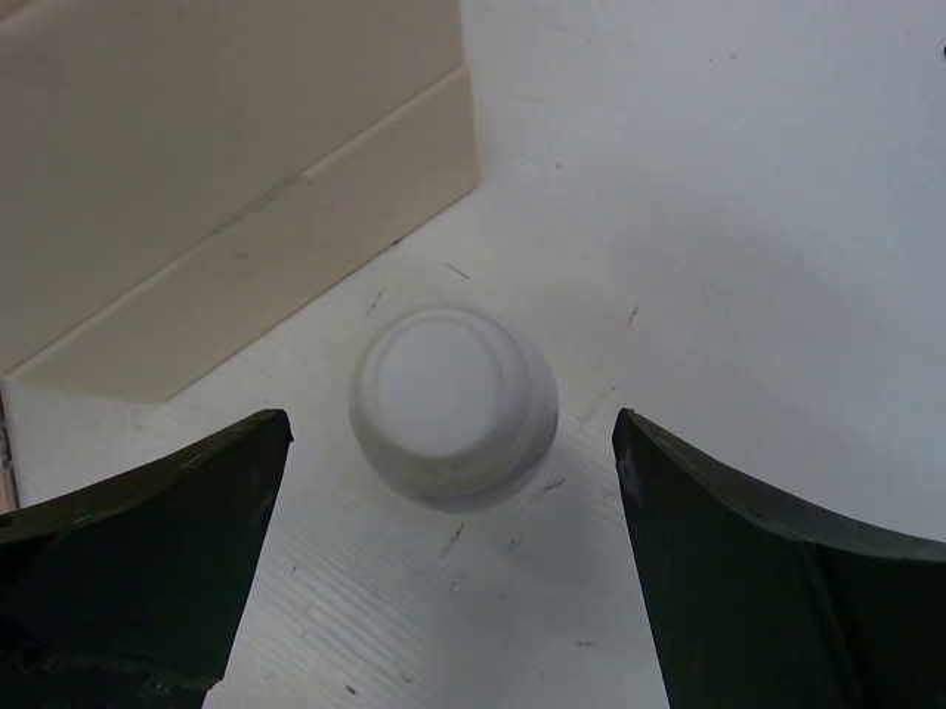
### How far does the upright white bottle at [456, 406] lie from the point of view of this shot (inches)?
3.4

